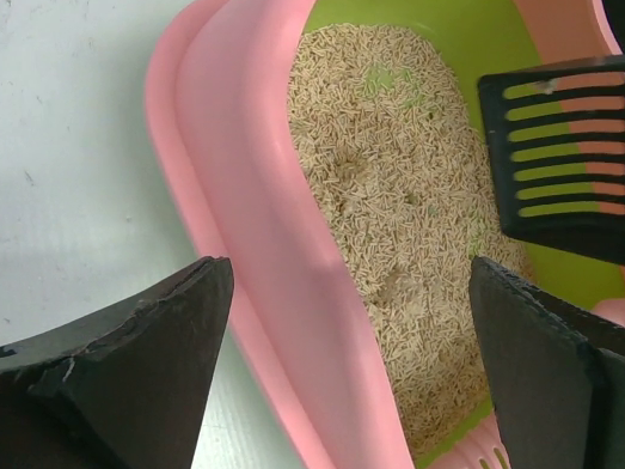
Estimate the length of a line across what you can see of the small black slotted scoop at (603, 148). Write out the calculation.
Physical size ~ 9.3 cm
Endpoints: (603, 58), (603, 260)
Size in the image = 260 - 58 = 202 px
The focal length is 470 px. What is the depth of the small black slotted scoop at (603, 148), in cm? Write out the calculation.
Distance = focal length * physical size / size in the image = 470 * 9.3 / 202 = 21.6 cm
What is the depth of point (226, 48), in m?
0.18
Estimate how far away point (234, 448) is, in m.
0.29
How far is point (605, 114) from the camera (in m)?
0.21
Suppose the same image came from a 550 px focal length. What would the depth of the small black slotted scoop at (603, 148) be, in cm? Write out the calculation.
Distance = focal length * physical size / size in the image = 550 * 9.3 / 202 = 25.3 cm
